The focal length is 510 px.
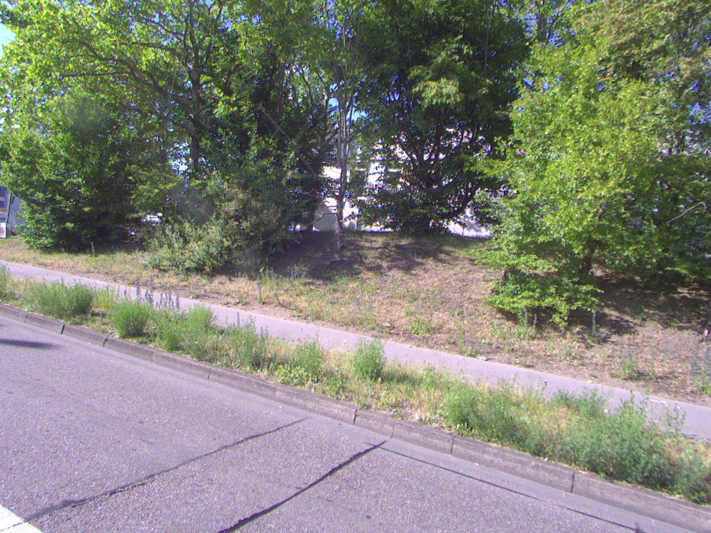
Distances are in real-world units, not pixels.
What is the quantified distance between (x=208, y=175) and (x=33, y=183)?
21.3 feet

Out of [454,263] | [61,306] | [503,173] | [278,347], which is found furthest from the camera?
[454,263]

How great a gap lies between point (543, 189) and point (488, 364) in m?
3.41

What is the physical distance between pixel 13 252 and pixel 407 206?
13.5m

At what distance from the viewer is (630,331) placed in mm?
9825

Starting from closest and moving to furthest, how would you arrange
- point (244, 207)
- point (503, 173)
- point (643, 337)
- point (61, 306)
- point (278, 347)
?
point (278, 347) → point (61, 306) → point (643, 337) → point (503, 173) → point (244, 207)

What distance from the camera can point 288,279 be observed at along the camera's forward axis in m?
13.0

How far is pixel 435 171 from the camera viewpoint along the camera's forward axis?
16336mm

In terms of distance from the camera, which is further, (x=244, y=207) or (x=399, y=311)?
(x=244, y=207)

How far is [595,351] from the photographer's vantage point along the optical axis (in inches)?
364

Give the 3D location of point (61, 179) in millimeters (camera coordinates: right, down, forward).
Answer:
(-9354, -2653, 15308)

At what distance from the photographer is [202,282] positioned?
43.0 feet

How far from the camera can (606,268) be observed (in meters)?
12.2

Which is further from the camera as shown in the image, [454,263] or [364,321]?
[454,263]

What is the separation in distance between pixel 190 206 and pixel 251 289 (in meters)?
3.61

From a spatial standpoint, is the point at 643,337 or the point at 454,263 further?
the point at 454,263

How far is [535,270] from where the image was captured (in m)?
11.0

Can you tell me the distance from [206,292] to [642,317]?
910cm

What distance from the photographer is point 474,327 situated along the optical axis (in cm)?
1025

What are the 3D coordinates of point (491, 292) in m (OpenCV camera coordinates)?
(2.89, 0.55, 11.24)

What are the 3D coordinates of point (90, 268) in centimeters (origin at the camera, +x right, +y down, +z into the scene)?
(-779, 5, 1424)

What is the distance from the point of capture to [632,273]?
39.4 ft

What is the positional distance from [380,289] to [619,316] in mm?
4844
